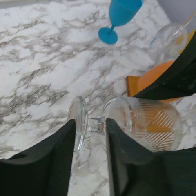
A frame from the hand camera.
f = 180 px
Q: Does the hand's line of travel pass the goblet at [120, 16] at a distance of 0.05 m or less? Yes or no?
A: No.
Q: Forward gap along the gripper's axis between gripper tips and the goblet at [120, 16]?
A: That'd be 42.2 cm.
